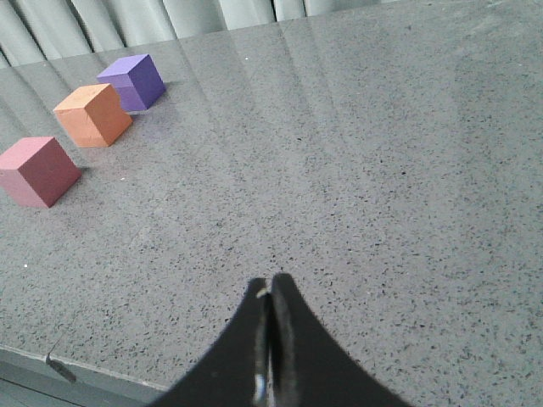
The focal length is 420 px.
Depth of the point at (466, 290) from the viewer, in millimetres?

264 millimetres.

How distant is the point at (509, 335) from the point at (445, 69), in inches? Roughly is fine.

13 inches.

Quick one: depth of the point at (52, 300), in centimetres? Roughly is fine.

37 centimetres.

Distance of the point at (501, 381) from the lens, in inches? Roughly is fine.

9 inches.

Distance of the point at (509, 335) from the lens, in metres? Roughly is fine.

0.24 metres.

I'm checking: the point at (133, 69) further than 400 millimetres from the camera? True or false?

True.

